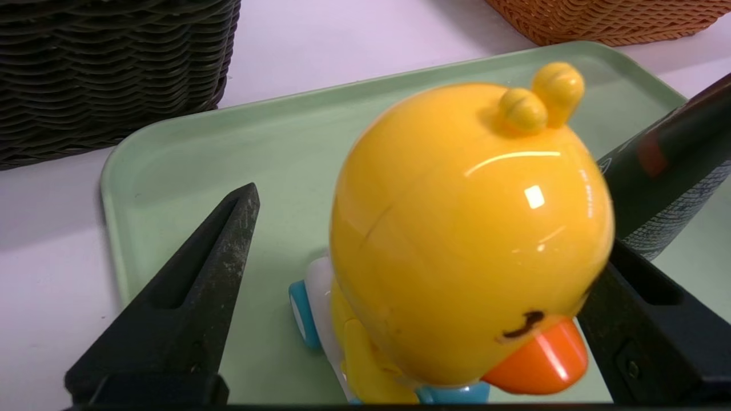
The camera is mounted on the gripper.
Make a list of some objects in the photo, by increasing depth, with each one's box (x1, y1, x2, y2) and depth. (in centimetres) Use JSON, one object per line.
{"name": "yellow duck toy", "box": [290, 63, 614, 403], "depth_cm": 5.3}
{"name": "dark green bottle", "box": [598, 74, 731, 260], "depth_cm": 11.6}
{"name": "dark brown wicker basket", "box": [0, 0, 240, 170], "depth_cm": 14.2}
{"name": "green plastic tray", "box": [101, 42, 731, 404], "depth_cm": 18.0}

